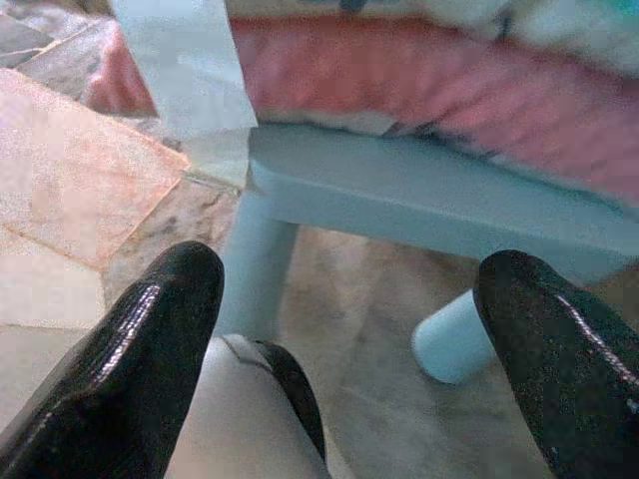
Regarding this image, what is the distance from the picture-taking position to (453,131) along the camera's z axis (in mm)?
230

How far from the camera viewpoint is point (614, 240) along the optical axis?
27.0 cm

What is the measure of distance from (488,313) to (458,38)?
5.67 inches

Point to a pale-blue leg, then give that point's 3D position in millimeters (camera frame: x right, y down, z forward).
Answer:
(256, 265), at (-53, 20, 318)

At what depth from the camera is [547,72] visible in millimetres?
193

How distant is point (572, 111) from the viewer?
0.677ft

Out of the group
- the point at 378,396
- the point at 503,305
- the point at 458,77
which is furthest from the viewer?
the point at 378,396

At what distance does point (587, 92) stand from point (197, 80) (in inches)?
7.26

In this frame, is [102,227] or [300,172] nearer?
[300,172]

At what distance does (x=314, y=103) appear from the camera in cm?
20.7

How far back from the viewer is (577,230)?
0.266 meters

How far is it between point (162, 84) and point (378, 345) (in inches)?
16.72

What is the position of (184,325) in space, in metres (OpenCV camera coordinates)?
(-0.026, 0.016, 0.075)

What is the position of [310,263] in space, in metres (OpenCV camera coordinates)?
(-0.020, 0.032, 0.561)

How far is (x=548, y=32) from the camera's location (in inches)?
7.02

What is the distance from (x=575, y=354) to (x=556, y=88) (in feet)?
0.584

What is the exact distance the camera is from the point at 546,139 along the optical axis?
22.3 cm

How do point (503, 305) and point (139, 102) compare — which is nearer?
point (503, 305)
